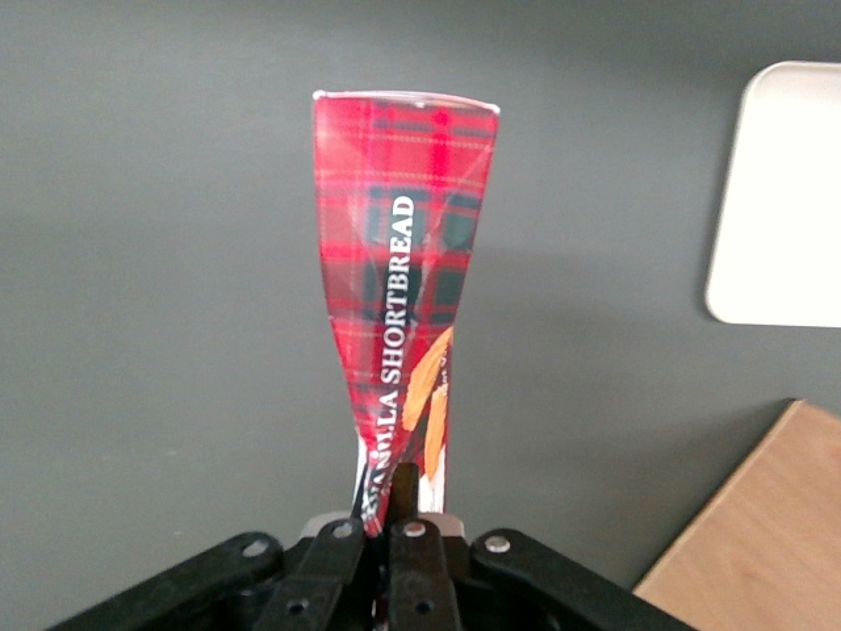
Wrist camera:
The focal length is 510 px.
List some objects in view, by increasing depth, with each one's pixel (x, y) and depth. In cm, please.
- light wooden board: [764, 554]; 53.8 cm
- white plastic tray: [777, 259]; 55.3 cm

